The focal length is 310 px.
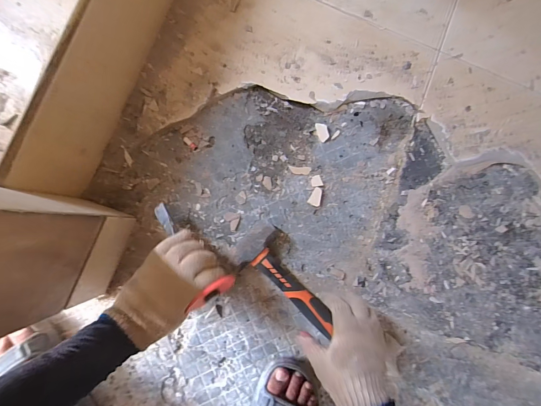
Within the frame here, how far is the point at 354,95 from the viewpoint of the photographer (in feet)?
1.854

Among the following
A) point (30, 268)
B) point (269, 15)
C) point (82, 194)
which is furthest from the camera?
point (269, 15)

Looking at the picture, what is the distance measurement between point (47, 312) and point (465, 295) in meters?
0.648

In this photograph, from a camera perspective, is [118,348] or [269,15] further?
[269,15]

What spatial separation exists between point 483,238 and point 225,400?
54.9 cm

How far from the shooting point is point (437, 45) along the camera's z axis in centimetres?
57.3

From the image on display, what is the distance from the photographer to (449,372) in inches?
21.18

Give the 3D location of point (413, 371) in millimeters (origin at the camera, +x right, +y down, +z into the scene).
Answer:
(257, 302, 535)

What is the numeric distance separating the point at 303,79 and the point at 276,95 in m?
0.057

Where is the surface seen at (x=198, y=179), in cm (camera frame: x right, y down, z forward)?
(-12.5, -4.2, 55.2)

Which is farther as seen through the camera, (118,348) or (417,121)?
(417,121)

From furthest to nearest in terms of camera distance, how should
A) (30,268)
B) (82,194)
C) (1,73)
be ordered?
1. (82,194)
2. (1,73)
3. (30,268)

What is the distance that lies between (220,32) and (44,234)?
0.440 metres

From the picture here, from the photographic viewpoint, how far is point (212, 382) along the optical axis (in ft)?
1.738

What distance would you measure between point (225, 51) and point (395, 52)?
0.319 meters

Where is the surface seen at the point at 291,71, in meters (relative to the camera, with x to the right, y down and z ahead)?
(0.039, -0.241, 0.562)

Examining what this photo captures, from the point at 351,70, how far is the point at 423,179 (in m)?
0.245

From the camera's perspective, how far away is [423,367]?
1.760 ft

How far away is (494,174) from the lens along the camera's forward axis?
561mm

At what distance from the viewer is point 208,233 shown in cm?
54.6

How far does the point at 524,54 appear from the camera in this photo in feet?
1.942

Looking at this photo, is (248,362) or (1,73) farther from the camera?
(248,362)

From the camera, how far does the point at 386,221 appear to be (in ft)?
1.824
